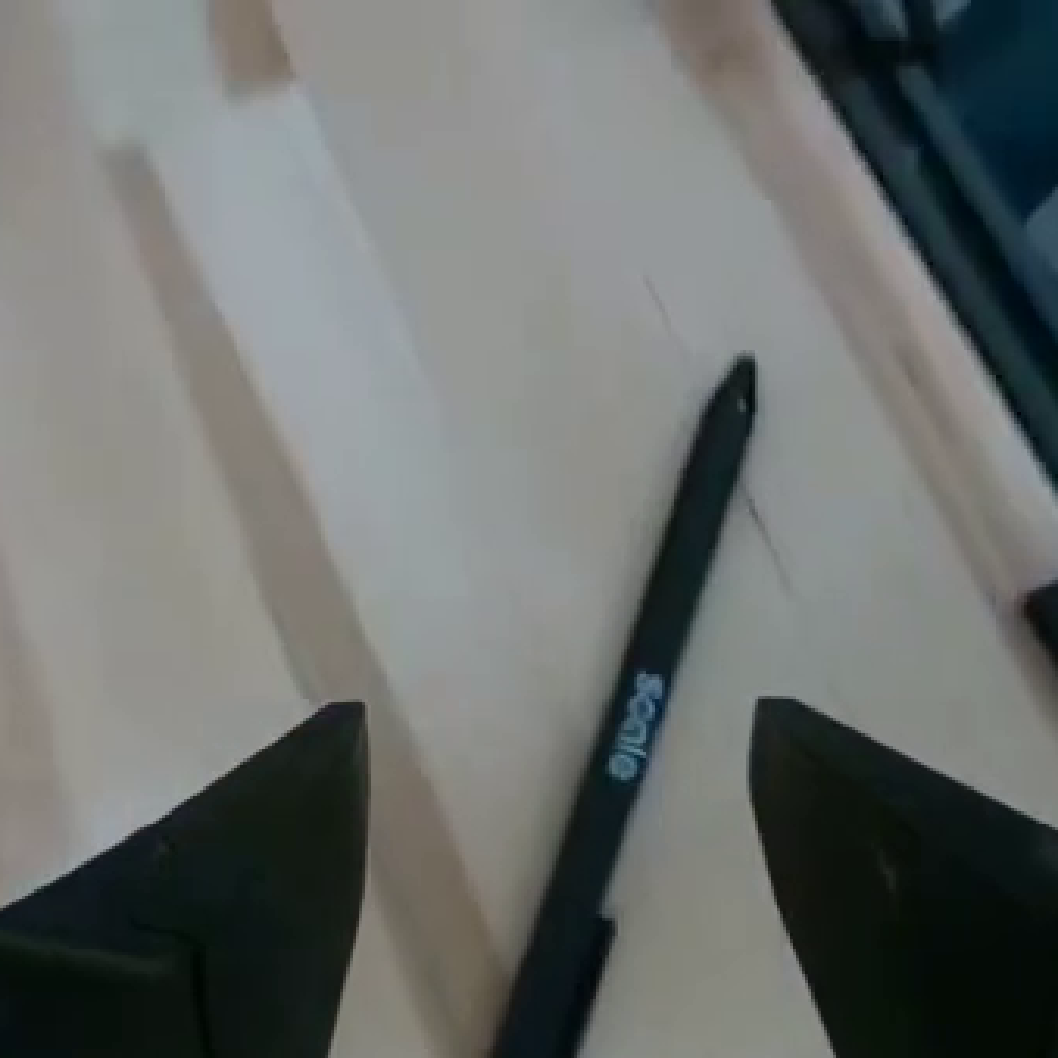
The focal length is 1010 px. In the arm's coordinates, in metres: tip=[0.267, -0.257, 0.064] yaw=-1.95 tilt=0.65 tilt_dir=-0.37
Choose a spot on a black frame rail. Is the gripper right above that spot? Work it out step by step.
Black frame rail: pixel (1037, 379)
Where the gripper would land: (539, 801)
Gap right in the image ≈ 0.097 m
Gap up in the image ≈ 0.078 m
Image right, in the arm's axes = (cos(yaw), sin(yaw)) = (cos(-1.95), sin(-1.95)) = (-0.370, -0.929)
Image up, in the arm's axes = (-sin(yaw), cos(yaw)) = (0.929, -0.370)
Move = gap right · image right + gap up · image up = 0.097 · (-0.370, -0.929) + 0.078 · (0.929, -0.370) = (0.037, -0.119) m
Goal = tip + move = (0.267, -0.257) + (0.037, -0.119) = (0.304, -0.376) m
Distance to move = √(0.037² + (-0.119)²) = 0.125 m
Lined up (within 0.02 m)? 0.125 ≥ 0.02, so no
